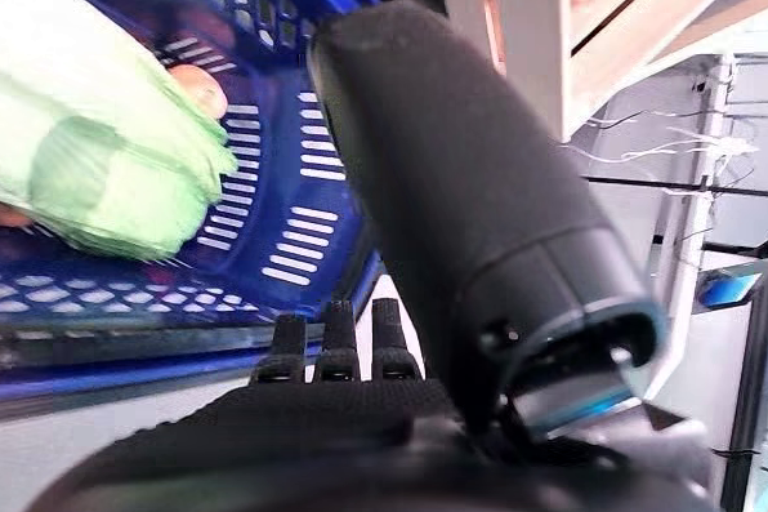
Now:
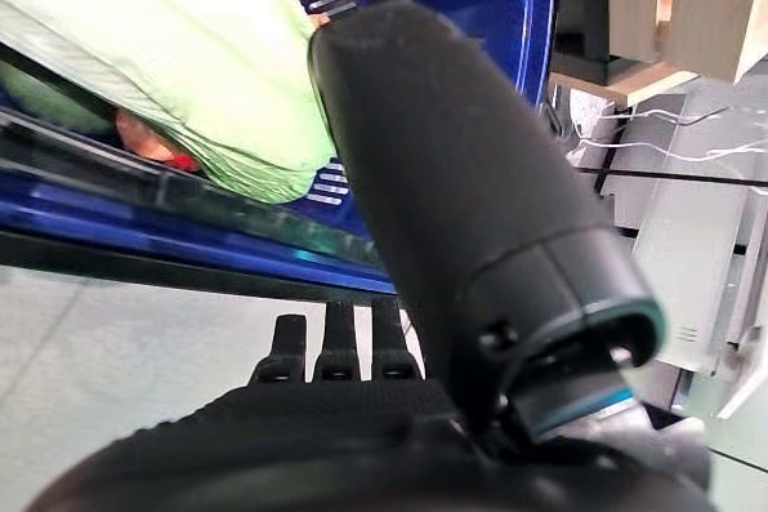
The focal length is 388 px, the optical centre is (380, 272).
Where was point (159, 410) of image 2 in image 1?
[61, 460]
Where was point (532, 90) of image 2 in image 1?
hidden
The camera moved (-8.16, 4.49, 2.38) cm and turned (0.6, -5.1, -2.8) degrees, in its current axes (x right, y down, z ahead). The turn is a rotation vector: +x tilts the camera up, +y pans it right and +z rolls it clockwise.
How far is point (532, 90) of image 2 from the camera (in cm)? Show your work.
Match in image 1: hidden, so can't triangulate
Depth by eye ≈ 34.9 cm
